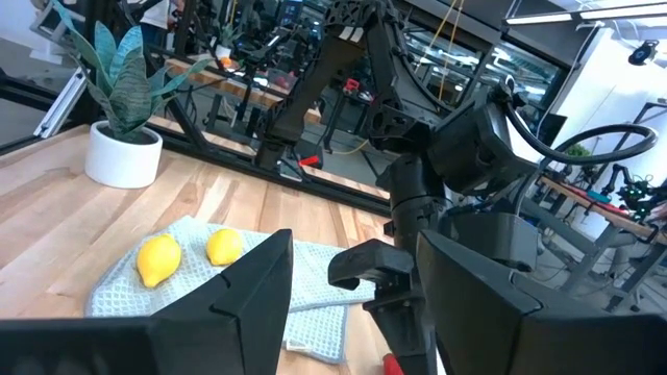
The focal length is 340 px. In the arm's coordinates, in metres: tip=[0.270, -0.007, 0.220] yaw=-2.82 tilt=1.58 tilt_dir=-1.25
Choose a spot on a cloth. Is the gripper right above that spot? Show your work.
Cloth: pixel (121, 298)
Going straight down, the gripper lands: below the image
Gap right in the image: about -0.145 m
Gap up in the image: about 0.183 m
Image right, in the arm's axes = (cos(yaw), sin(yaw)) = (cos(-2.82), sin(-2.82)) = (-0.949, -0.316)
Image up, in the arm's axes = (-sin(yaw), cos(yaw)) = (0.316, -0.949)
Move = gap right * image right + gap up * image up = -0.145 * (-0.949, -0.316) + 0.183 * (0.316, -0.949) = (0.195, -0.128) m
Target = tip + move = (0.270, -0.007) + (0.195, -0.128) = (0.465, -0.135) m
Distance to move = sqrt(0.195^2 + (-0.128)^2) = 0.233 m
Lined up (within 0.02 m)? 0.233 >= 0.02, so no
